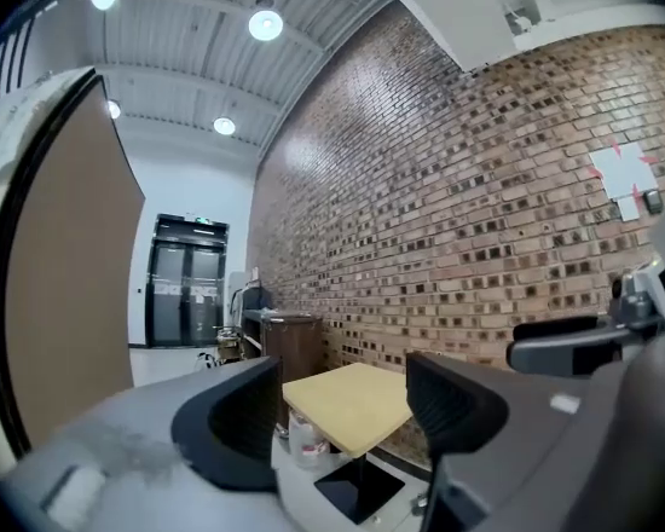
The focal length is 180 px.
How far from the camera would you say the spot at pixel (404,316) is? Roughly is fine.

~1.0 m

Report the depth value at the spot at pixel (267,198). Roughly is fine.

~3.4 m

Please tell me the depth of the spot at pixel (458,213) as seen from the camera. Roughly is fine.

~0.8 m

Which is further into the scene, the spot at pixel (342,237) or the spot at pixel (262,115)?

the spot at pixel (262,115)

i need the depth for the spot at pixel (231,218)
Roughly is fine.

~4.4 m

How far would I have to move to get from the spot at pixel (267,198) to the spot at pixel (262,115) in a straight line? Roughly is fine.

~2.6 m

